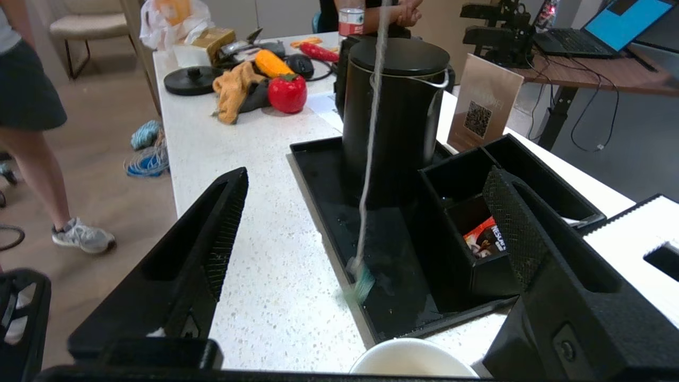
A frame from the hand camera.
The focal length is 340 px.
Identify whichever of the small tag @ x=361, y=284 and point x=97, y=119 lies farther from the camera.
It would be point x=97, y=119.
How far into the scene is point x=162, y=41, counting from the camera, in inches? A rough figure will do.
Roughly 34 inches.
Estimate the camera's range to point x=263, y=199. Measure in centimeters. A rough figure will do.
That's 50 centimeters.
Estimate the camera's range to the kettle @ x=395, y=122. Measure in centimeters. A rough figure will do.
About 40 centimeters.
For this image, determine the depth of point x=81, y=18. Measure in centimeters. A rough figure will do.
The depth is 287 centimeters.
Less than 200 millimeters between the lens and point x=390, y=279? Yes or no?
No.
